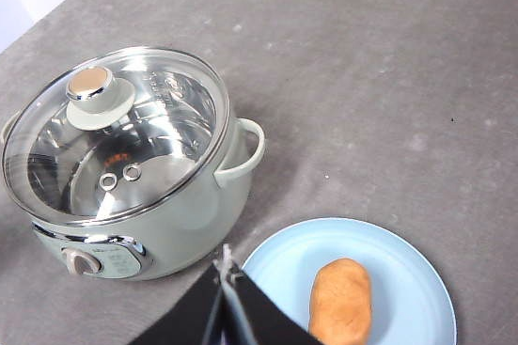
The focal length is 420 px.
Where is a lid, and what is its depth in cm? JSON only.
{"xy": [126, 167], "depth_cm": 54.3}
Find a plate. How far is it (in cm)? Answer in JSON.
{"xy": [412, 308], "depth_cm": 39.4}
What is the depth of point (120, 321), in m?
0.46
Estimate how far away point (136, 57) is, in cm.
48.9
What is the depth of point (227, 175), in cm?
38.9
